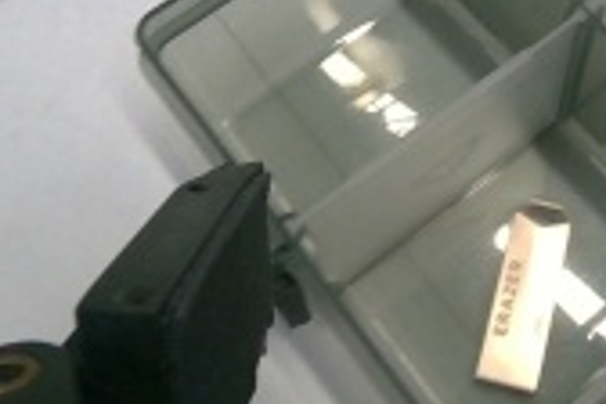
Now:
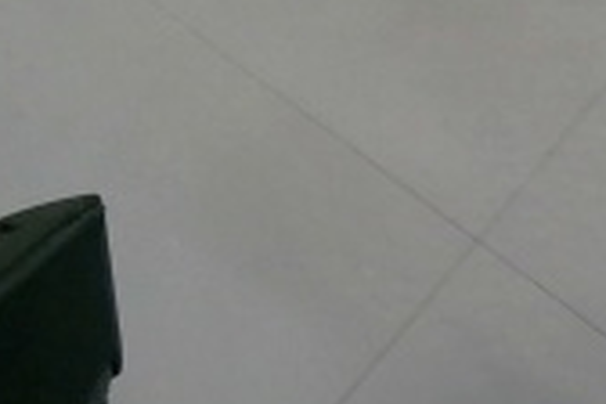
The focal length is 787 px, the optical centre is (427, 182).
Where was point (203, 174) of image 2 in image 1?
out of view
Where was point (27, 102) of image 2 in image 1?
out of view
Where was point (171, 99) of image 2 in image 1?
out of view
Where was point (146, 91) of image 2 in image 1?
out of view
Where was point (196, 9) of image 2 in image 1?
out of view
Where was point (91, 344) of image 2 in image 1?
on the gripper
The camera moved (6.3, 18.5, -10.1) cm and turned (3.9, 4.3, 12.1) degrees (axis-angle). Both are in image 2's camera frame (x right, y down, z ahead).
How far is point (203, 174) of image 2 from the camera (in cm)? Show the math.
In image 1: out of view, so can't triangulate
Depth ≈ 19.2 cm
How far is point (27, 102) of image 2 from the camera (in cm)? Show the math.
In image 1: out of view, so can't triangulate
Depth ≈ 20.4 cm
